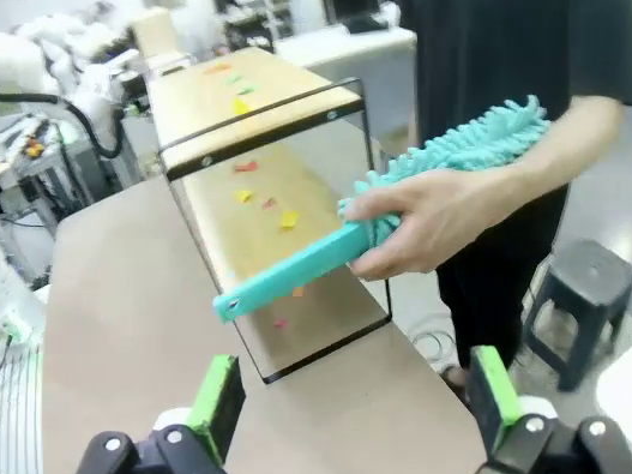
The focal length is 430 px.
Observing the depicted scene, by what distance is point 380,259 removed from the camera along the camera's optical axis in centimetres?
34.6

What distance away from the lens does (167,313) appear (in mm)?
732

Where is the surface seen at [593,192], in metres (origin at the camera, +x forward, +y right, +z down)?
(2.070, 1.543, -0.242)

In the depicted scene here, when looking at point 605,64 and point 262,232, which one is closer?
point 605,64

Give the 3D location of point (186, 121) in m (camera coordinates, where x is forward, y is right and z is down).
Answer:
(0.465, -0.147, -0.130)

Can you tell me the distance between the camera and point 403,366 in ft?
1.822

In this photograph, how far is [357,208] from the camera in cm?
35.4

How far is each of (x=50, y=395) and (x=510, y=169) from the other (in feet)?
2.518

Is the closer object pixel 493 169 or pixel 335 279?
pixel 493 169

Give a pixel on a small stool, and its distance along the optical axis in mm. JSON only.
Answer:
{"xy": [577, 291], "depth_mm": 1102}

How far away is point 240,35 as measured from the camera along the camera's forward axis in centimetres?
484.2

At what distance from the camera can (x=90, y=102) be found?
958 mm

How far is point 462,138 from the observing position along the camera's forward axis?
43.8cm

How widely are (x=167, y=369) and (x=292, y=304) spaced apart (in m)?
0.226

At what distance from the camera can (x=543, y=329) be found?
4.654 ft

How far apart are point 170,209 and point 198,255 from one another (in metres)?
0.220

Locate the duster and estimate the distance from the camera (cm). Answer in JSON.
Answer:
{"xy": [451, 155], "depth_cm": 41.6}

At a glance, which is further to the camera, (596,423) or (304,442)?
(304,442)

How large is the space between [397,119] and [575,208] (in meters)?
1.320
